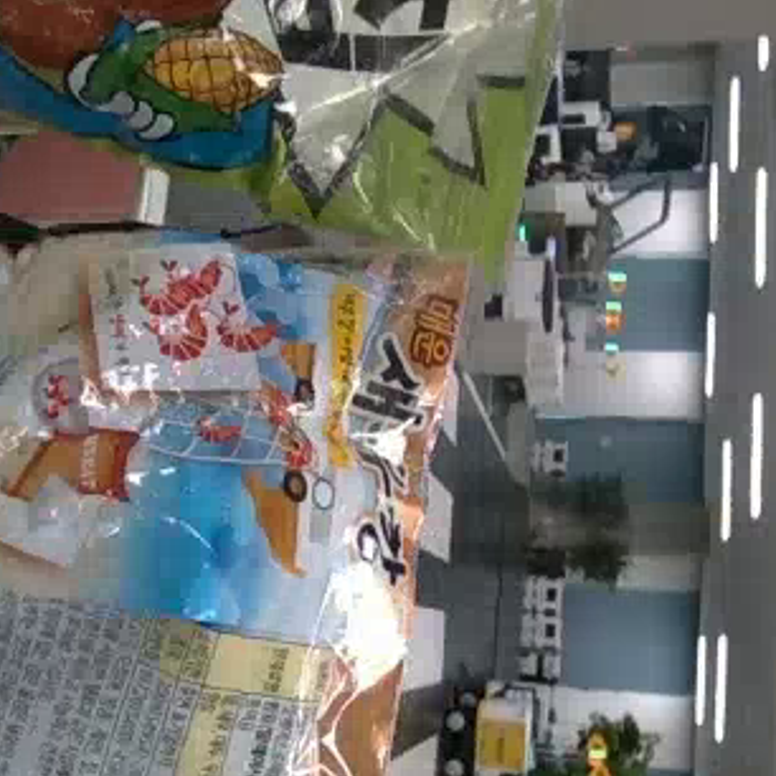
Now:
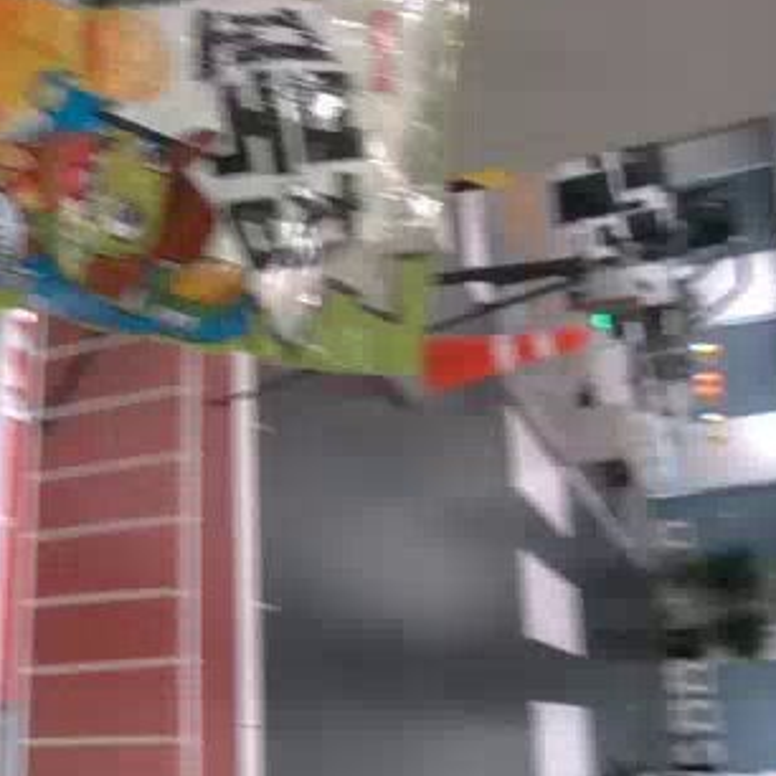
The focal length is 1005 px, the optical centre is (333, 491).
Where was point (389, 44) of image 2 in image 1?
out of view
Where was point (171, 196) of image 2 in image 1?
out of view
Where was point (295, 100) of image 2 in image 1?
out of view
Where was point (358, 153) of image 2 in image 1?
out of view
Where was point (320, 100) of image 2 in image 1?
out of view
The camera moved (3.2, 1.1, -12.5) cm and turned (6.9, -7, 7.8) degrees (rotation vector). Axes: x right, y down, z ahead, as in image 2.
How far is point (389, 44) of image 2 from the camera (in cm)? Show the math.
Same point in image 1: out of view, so can't triangulate
Estimated depth: about 37.0 cm
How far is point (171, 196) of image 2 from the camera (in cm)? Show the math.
Same point in image 1: out of view, so can't triangulate
Estimated depth: about 34.9 cm
